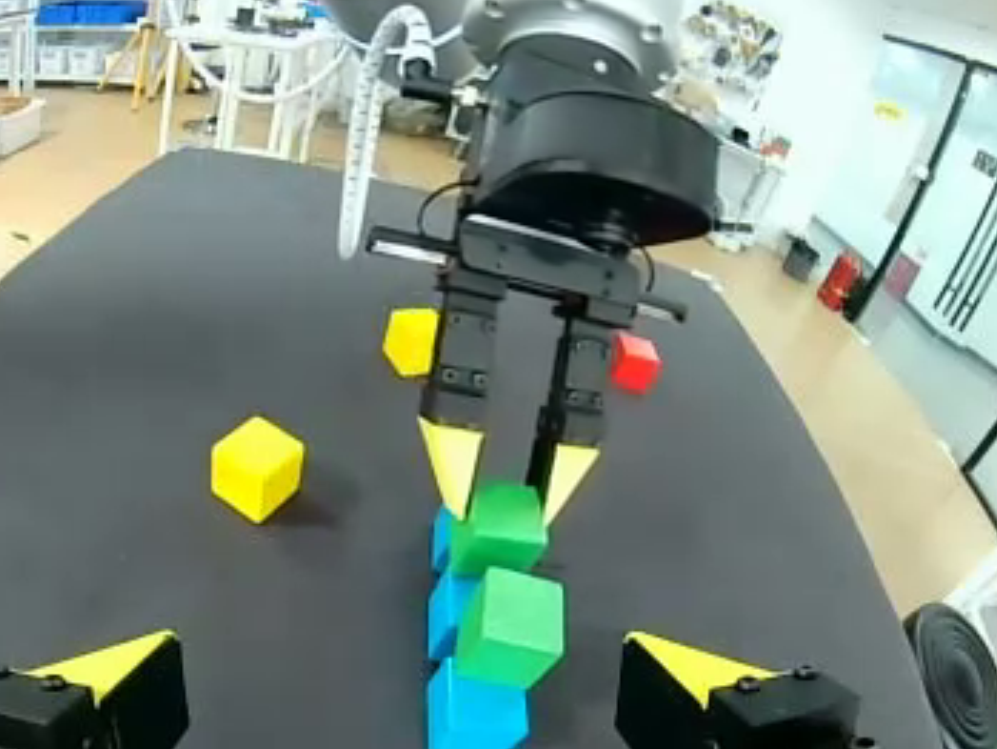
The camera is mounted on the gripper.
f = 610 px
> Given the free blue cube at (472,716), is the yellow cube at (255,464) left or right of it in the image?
Left
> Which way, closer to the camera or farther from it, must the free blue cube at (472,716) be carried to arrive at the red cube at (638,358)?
Farther
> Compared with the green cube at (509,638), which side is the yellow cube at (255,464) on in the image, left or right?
Left
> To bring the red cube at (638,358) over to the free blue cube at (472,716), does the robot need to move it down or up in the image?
Down
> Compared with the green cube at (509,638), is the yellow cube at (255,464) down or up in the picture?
Up
